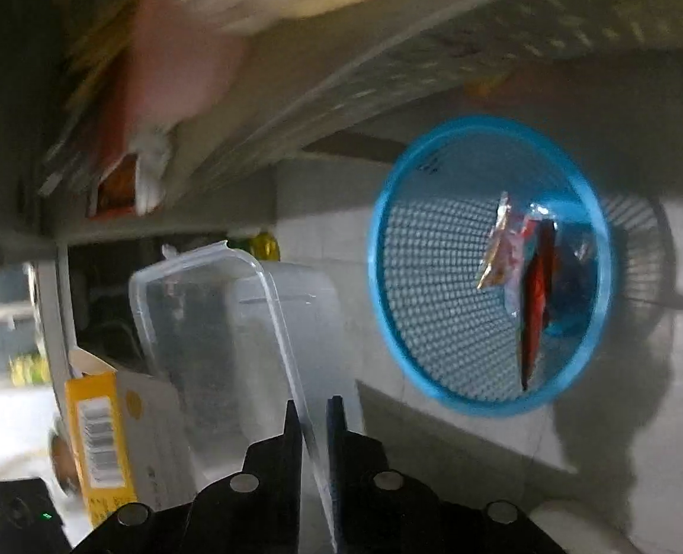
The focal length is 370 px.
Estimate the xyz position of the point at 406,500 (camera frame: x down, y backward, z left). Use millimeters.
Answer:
(47, -67, -15)

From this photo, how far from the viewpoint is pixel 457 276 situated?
1.324ft

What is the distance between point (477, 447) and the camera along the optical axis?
0.51 metres

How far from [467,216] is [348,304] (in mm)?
434

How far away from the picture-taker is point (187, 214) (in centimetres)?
91.6

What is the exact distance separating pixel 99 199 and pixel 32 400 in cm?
126.3

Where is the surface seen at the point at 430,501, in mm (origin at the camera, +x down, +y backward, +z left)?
(47, -66, -20)

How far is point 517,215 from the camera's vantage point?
0.38 meters

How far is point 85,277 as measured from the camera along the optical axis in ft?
3.71

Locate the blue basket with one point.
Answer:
[490, 264]

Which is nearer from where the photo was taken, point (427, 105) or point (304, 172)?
point (427, 105)

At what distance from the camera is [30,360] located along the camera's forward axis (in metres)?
1.23

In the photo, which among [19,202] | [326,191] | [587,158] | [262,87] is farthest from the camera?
[326,191]

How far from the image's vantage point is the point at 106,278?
1.21m

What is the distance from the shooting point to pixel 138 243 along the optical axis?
1297 millimetres

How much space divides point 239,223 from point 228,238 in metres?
0.06

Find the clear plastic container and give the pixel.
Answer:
[246, 348]

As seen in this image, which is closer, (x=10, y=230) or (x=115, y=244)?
(x=10, y=230)

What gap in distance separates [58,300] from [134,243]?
0.45 metres
